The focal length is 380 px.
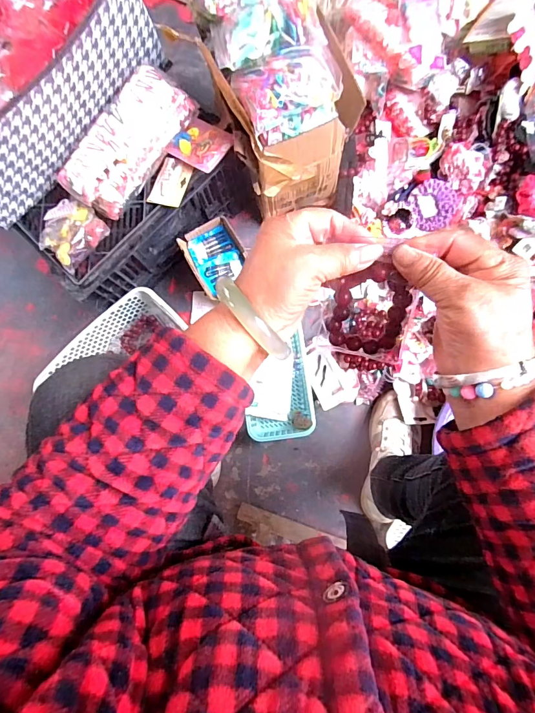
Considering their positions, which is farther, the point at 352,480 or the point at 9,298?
the point at 9,298

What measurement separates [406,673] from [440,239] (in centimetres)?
24.7

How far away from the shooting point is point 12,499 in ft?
0.778

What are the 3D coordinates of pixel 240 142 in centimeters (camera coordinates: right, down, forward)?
(-4.2, -33.5, 58.9)

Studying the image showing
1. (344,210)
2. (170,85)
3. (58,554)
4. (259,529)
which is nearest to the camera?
(58,554)

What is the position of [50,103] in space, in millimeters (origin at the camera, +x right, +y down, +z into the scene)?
(-296, -346, 514)

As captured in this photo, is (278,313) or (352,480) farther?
(352,480)

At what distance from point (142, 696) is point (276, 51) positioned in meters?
0.677

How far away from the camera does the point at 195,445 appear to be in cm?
25.4

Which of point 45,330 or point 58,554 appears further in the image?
point 45,330

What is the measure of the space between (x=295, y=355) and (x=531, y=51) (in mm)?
741

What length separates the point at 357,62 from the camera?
0.774 m

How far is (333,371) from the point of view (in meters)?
0.729

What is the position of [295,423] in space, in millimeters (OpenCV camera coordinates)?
(56, 135, 753)

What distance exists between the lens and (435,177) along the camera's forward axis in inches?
31.13

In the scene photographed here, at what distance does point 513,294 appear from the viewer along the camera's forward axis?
0.235 meters

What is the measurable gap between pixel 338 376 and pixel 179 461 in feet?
1.689

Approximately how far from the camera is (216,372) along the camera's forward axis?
0.243m

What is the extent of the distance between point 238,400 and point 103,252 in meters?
0.501

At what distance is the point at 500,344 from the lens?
0.230 metres

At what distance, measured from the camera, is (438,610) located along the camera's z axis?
9.32 inches

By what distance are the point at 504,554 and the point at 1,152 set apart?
0.713m

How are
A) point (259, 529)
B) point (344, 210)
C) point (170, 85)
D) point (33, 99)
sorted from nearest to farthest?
point (33, 99) < point (170, 85) < point (259, 529) < point (344, 210)
